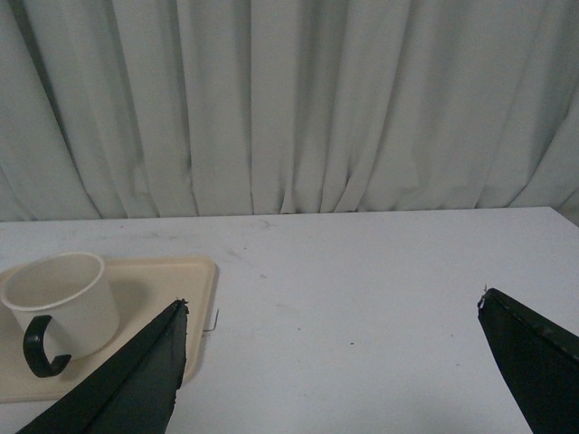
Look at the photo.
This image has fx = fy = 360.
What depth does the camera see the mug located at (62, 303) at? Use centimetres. 34.4 centimetres
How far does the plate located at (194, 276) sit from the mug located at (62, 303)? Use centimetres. 19.3 centimetres
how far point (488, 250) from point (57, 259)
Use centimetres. 60.9 centimetres
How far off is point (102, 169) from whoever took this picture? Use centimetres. 59.1 centimetres
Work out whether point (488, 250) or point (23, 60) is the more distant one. point (488, 250)
